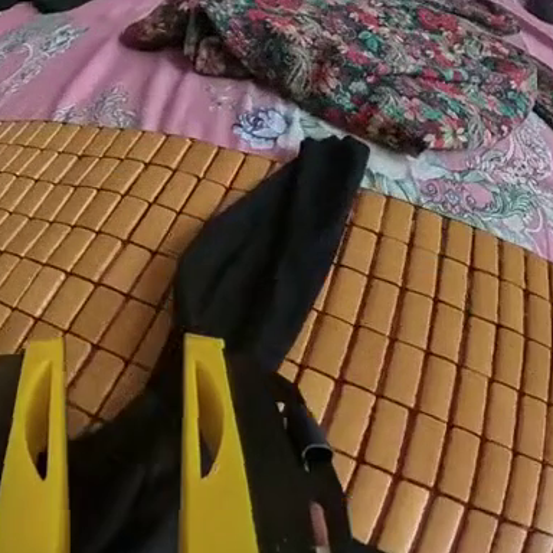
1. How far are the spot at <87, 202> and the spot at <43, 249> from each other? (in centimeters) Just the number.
5
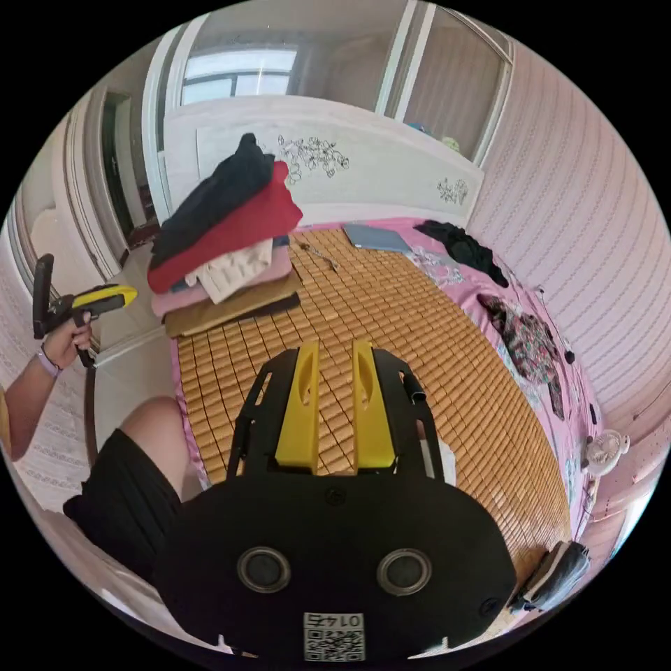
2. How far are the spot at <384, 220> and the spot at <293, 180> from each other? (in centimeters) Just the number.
48
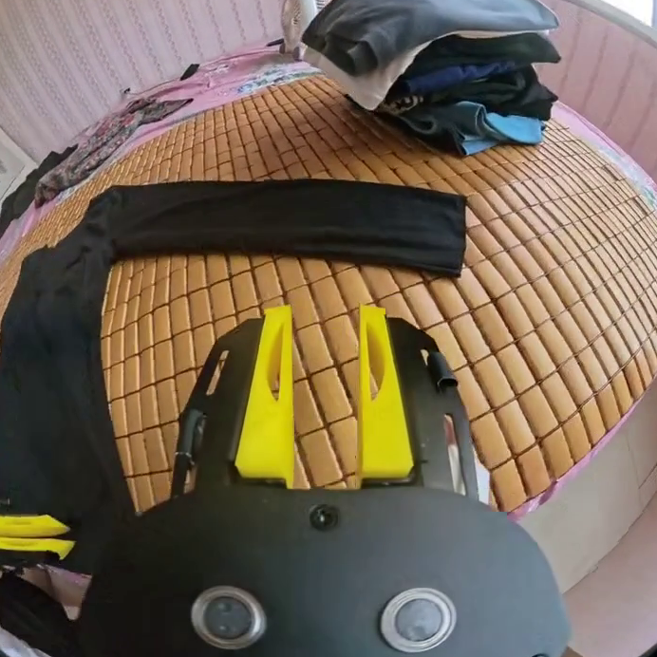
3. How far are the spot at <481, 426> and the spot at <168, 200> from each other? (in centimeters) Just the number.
41
